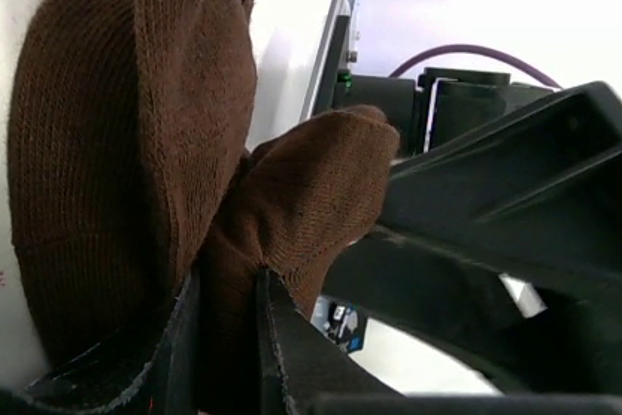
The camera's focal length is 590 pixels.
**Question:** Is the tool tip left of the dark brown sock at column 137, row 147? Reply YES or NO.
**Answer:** NO

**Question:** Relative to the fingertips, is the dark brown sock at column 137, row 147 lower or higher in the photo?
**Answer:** higher

